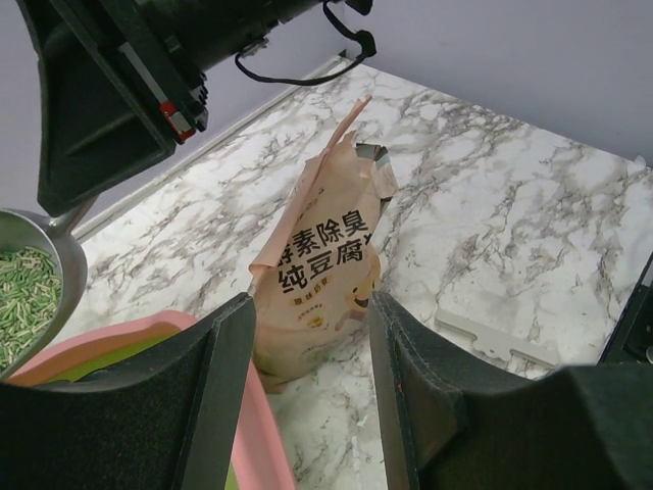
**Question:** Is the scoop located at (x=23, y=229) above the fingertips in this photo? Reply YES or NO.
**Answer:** YES.

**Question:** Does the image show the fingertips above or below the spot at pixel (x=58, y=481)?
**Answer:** In the image, the fingertips are above the spot at pixel (x=58, y=481).

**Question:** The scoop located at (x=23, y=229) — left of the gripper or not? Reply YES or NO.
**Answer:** YES

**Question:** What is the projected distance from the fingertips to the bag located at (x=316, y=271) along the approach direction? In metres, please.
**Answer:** About 0.151 metres along the axis.

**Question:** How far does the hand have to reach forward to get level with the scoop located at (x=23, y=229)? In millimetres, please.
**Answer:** About 72 millimetres, forward only.

